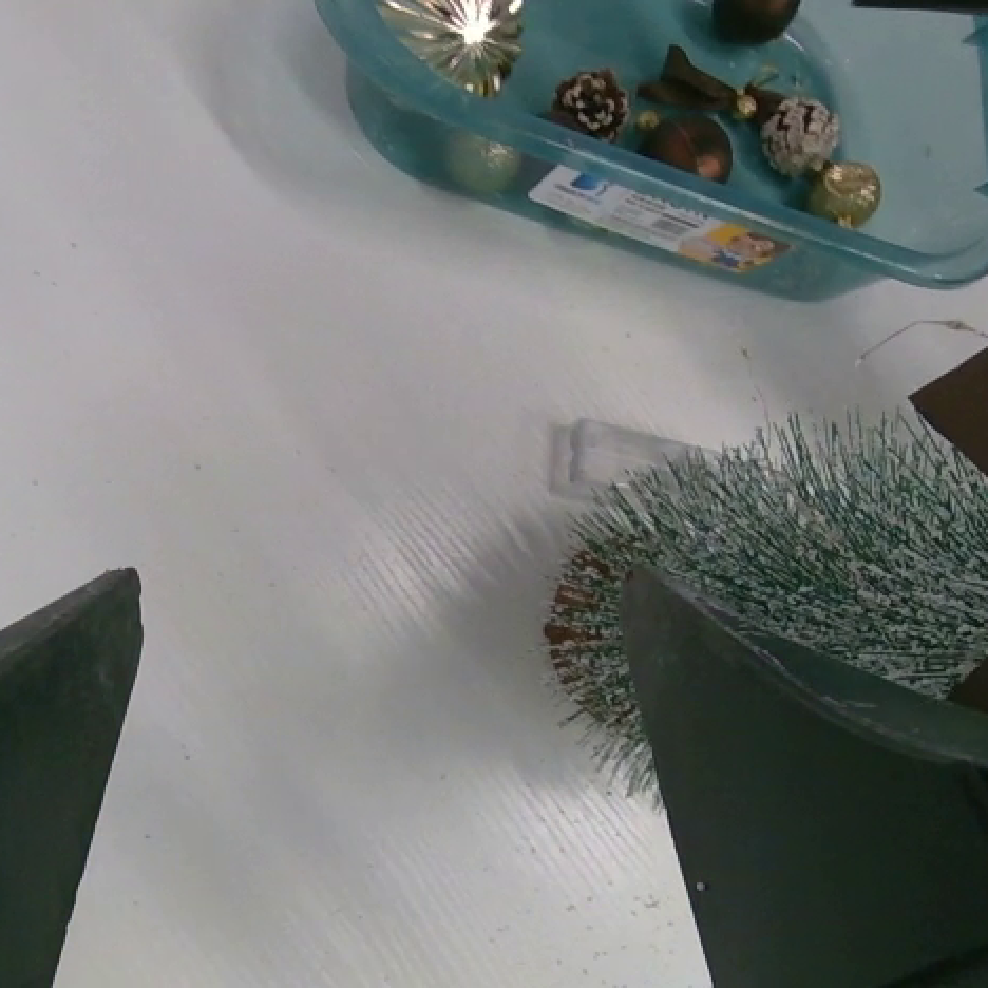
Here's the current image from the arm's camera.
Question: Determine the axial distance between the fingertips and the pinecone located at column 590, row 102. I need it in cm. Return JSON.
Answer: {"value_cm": 33.0}

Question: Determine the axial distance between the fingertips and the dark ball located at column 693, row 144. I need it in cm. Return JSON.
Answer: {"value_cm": 31.3}

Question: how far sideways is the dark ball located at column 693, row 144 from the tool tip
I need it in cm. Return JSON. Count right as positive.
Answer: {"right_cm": 15.6}

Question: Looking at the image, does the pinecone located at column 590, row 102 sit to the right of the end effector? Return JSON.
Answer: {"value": true}

